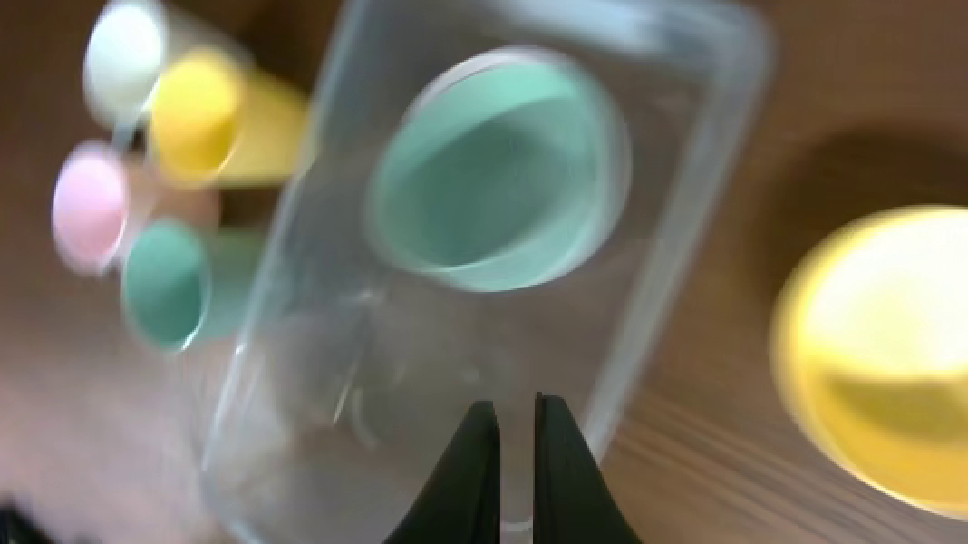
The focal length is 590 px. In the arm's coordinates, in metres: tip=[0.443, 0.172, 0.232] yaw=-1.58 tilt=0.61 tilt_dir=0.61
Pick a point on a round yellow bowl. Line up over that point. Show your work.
Round yellow bowl: at (932, 314)
Spot straight below the gripper: (673, 305)
Offset right in the image: about 0.116 m
Offset up in the image: about 0.001 m
Image right, in the arm's axes = (cos(yaw), sin(yaw)) = (cos(-1.58), sin(-1.58)) = (-0.009, -1.000)
Image up, in the arm's axes = (-sin(yaw), cos(yaw)) = (1.000, -0.009)
Move = offset right * image right + offset up * image up = 0.116 * (-0.009, -1.000) + 0.001 * (1.000, -0.009) = (0.000, -0.116) m
Target = tip + move = (0.443, 0.172) + (0.000, -0.116) = (0.443, 0.056) m
Distance to move = sqrt(0.000^2 + (-0.116)^2) = 0.116 m
Already lined up (within 0.02 m)? 0.116 >= 0.02, so no
